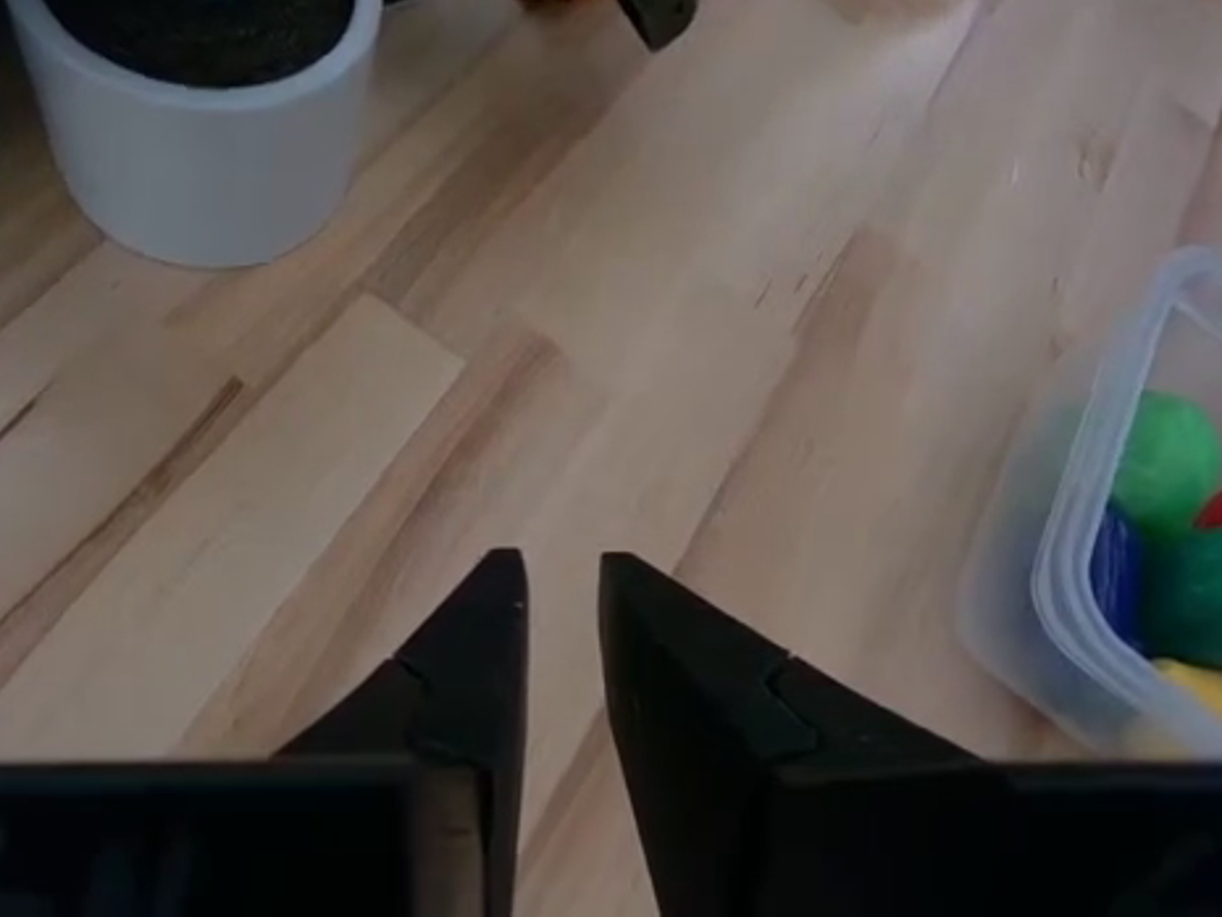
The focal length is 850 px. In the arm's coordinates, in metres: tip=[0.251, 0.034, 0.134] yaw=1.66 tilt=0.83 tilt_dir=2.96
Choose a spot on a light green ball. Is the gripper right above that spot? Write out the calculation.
Light green ball: at (1168, 482)
Going straight down, the gripper lands at: (380, 735)
Offset right in the image: about 0.254 m
Offset up in the image: about 0.084 m
Image right, in the arm's axes = (cos(yaw), sin(yaw)) = (cos(1.66), sin(1.66)) = (-0.089, 0.996)
Image up, in the arm's axes = (-sin(yaw), cos(yaw)) = (-0.996, -0.089)
Move = offset right * image right + offset up * image up = 0.254 * (-0.089, 0.996) + 0.084 * (-0.996, -0.089) = (-0.106, 0.246) m
Target = tip + move = (0.251, 0.034) + (-0.106, 0.246) = (0.145, 0.280) m
Length of the move = sqrt((-0.106)^2 + 0.246^2) = 0.268 m
Lined up (within 0.02 m)? 0.268 >= 0.02, so no
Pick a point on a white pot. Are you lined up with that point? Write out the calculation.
White pot: at (208, 169)
Going straight down, the gripper lands at: (380, 735)
Offset right in the image: about -0.062 m
Offset up in the image: about 0.133 m
Image right, in the arm's axes = (cos(yaw), sin(yaw)) = (cos(1.66), sin(1.66)) = (-0.089, 0.996)
Image up, in the arm's axes = (-sin(yaw), cos(yaw)) = (-0.996, -0.089)
Move = offset right * image right + offset up * image up = -0.062 * (-0.089, 0.996) + 0.133 * (-0.996, -0.089) = (-0.127, -0.074) m
Target = tip + move = (0.251, 0.034) + (-0.127, -0.074) = (0.124, -0.040) m
Length of the move = sqrt((-0.127)^2 + (-0.074)^2) = 0.147 m
Lined up (within 0.02 m)? 0.147 >= 0.02, so no
